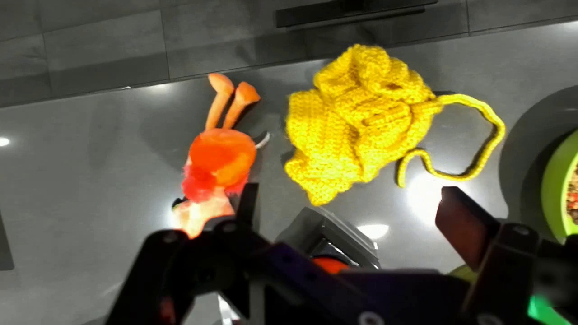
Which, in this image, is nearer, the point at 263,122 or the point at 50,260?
the point at 263,122

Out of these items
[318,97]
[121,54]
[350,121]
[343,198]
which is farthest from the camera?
[121,54]

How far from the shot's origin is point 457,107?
41.1 centimetres

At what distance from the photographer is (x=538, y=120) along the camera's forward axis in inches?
15.61

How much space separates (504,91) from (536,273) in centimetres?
38.0

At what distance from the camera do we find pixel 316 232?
418 millimetres

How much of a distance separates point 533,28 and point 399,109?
7.24 inches

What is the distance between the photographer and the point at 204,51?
140.6 cm

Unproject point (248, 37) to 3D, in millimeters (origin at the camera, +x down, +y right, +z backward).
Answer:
(-521, -170, -1365)

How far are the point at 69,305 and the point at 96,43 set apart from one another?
1327 mm

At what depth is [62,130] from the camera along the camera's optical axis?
51.5 cm

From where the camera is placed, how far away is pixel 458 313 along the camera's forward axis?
8.1 centimetres

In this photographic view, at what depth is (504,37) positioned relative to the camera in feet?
1.288

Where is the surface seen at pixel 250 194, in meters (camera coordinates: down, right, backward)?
(0.013, -0.017, -0.140)

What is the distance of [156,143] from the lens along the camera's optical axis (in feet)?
1.605

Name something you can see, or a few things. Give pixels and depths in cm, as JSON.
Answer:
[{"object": "lime bowl", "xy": [552, 192], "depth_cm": 33.8}]

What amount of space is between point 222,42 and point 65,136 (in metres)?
0.991

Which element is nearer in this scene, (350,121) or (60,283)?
(350,121)
